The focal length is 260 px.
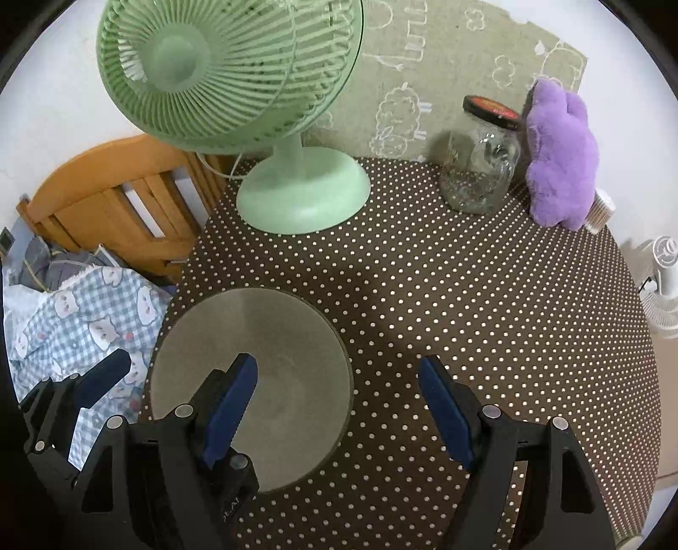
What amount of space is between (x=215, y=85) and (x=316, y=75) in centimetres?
6.2

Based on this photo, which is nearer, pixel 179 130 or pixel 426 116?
pixel 179 130

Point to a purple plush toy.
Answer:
(559, 156)

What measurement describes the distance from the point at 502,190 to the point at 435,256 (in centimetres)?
12.1

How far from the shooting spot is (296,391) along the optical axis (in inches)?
5.06

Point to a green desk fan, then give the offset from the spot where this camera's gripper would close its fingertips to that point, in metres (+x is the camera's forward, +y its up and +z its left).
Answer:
(237, 80), offset (-0.022, 0.159, 0.059)

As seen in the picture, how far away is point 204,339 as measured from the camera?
0.147 meters

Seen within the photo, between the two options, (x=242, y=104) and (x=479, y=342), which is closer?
(x=242, y=104)

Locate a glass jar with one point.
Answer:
(480,165)

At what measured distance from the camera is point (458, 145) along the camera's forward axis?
0.231 m

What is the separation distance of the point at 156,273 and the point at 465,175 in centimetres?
79.2

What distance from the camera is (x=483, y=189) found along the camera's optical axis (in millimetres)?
243

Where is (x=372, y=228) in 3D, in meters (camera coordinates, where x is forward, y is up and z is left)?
(0.277, 0.066, -0.039)

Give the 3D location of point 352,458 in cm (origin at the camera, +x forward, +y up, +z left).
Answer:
(16.3, -12.4, -1.2)

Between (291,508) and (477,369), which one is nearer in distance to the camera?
(291,508)

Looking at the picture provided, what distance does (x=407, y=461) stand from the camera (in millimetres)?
159

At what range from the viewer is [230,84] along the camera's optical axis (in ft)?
0.360

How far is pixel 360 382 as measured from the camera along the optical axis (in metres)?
0.195

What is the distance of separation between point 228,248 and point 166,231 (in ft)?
1.180

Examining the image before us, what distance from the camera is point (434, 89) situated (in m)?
0.255
